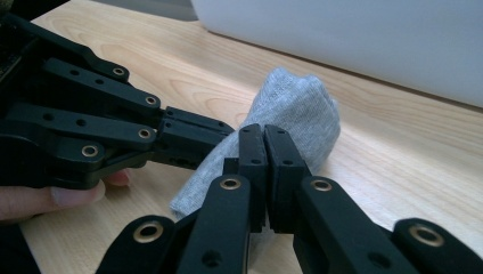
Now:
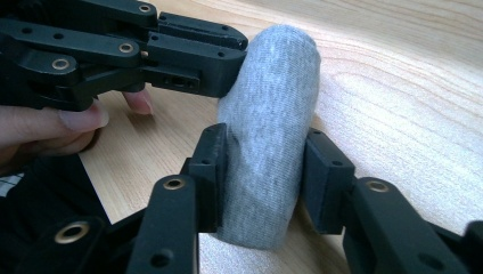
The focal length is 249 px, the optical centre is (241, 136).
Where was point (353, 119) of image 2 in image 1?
hidden
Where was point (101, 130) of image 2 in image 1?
hidden
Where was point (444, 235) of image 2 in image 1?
on the gripper
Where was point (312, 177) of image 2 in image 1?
on the gripper
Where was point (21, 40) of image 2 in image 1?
moved
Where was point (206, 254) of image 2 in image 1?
out of view
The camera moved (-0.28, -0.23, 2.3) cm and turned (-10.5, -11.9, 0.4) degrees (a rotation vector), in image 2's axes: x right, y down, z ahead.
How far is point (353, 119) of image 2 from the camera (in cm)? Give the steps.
Match in image 1: hidden, so can't triangulate
Depth by eye ≈ 11.3 cm
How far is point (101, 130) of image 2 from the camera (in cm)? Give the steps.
Match in image 1: hidden, so can't triangulate
Depth by eye ≈ 17.5 cm
